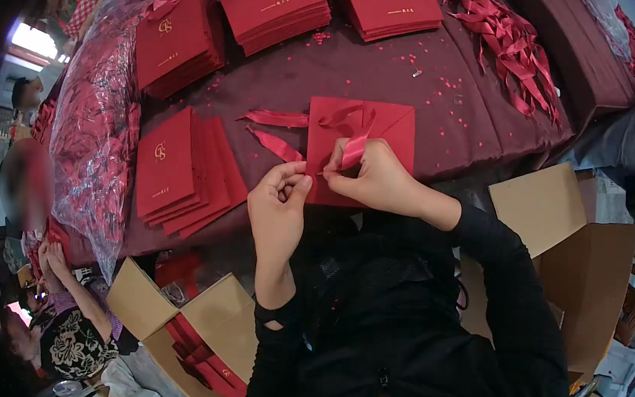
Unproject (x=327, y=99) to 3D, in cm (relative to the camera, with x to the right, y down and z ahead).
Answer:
(1.1, -12.4, 27.7)

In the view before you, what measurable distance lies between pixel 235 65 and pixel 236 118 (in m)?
0.099

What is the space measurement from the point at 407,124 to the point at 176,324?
86.8 centimetres

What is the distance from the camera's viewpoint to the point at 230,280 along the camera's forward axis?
20.15 inches

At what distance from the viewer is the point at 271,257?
248mm

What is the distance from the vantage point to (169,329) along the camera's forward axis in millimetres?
603

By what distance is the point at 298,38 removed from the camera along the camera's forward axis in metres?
0.304

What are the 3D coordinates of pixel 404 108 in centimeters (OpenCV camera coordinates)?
(11.2, -11.9, 27.7)

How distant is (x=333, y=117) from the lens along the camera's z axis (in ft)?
0.909

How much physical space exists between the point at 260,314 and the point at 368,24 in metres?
0.449

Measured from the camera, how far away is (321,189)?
28.9cm

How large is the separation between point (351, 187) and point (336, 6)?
317 mm

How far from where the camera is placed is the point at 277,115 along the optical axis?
1.004ft

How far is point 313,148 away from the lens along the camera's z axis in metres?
0.278

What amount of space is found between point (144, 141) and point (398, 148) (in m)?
0.416

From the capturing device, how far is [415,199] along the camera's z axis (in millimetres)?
237

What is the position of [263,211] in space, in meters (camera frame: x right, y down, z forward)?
(-0.057, 0.013, 0.243)

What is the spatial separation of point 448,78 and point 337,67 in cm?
16.7
